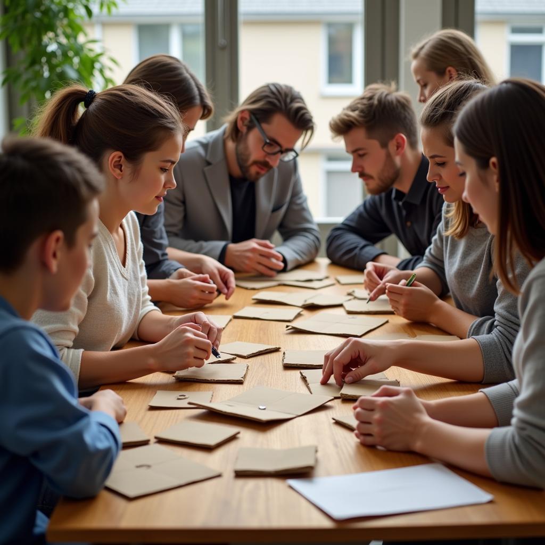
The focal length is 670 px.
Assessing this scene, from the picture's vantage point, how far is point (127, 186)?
5.06 ft

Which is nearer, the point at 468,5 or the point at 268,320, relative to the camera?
the point at 268,320

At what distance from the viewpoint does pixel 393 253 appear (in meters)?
3.71

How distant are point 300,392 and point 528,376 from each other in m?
0.48

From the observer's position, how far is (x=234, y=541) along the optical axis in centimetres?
83

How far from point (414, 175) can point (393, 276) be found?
621 mm

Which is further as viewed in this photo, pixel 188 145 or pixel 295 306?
pixel 188 145

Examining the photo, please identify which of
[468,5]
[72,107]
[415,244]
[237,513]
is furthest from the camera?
[468,5]

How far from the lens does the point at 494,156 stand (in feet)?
3.53

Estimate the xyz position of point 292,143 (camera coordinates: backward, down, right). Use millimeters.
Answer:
(-2691, -517, 80)

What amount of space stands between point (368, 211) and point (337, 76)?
1.19 m

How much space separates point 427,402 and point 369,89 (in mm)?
1818

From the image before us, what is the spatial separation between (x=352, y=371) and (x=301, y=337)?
0.40 m

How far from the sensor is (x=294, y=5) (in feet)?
12.1

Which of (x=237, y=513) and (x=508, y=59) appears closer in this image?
(x=237, y=513)

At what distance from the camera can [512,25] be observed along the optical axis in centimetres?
370

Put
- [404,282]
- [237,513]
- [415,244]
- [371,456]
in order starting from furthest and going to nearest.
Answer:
[415,244] > [404,282] > [371,456] > [237,513]

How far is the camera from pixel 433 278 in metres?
2.05

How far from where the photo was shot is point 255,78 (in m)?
3.68

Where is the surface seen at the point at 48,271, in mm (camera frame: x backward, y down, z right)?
(-970, -1, -324)

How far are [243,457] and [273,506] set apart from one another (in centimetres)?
14

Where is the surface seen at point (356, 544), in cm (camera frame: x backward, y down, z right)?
(-223, 91, 28)

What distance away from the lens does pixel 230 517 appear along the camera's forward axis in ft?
2.74
